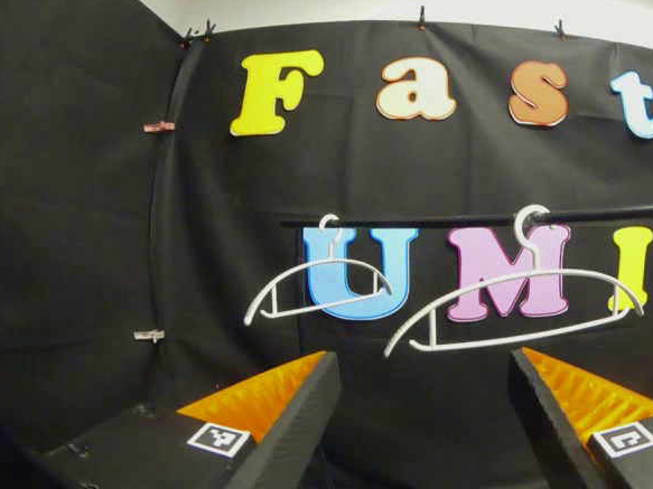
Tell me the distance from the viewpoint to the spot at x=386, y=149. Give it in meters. 0.996 m
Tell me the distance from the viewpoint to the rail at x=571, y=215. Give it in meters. 0.360 m
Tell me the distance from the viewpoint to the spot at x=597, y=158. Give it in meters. 0.832 m
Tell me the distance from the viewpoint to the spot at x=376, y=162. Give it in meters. 1.003 m
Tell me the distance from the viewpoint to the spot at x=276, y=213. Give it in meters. 1.065 m
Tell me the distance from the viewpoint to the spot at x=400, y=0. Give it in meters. 1.068 m
